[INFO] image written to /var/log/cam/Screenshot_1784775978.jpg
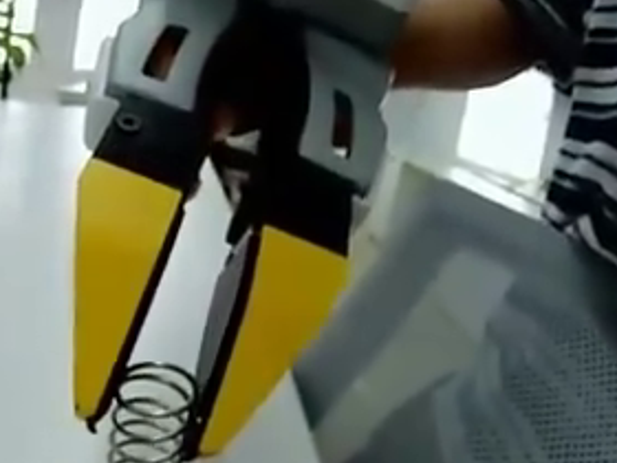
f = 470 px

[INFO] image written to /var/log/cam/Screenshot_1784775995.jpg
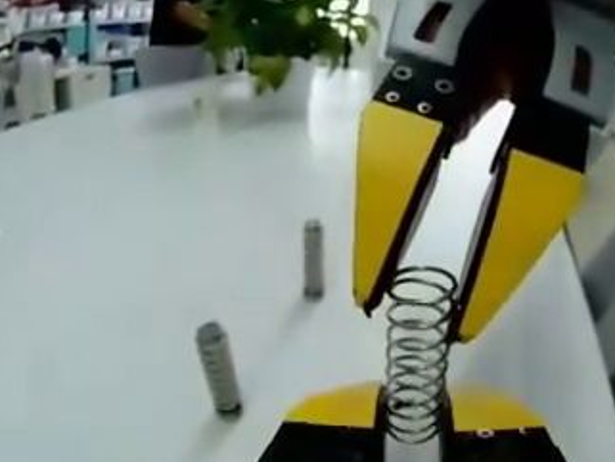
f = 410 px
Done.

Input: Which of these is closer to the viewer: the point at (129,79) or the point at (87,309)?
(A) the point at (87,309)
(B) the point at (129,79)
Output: A
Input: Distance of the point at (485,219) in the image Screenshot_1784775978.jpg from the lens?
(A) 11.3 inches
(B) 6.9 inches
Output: A
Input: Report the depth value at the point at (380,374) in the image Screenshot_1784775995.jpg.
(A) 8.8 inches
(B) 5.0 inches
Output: A
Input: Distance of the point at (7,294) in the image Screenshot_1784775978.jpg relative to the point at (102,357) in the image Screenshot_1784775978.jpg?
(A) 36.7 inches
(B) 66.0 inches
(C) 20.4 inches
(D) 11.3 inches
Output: D
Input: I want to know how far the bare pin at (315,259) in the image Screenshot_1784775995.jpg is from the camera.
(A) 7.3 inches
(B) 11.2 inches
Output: B
